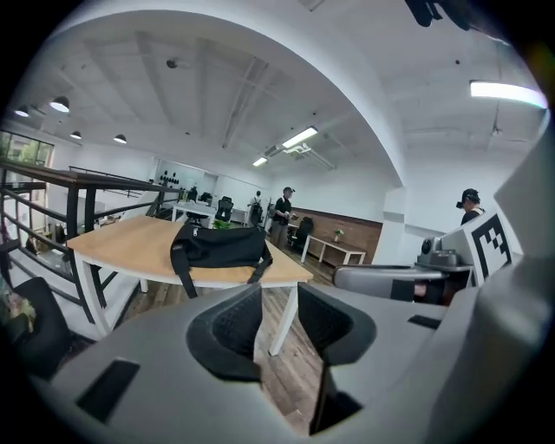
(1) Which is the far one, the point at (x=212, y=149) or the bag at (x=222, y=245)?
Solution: point at (x=212, y=149)
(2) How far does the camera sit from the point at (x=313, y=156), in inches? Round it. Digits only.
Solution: 128
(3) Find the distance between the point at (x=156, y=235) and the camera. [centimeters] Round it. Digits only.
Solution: 60
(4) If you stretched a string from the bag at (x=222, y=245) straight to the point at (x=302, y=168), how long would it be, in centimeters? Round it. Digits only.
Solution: 486
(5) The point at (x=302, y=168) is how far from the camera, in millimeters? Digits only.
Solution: 4772
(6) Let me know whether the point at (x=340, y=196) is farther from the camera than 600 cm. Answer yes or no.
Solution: no
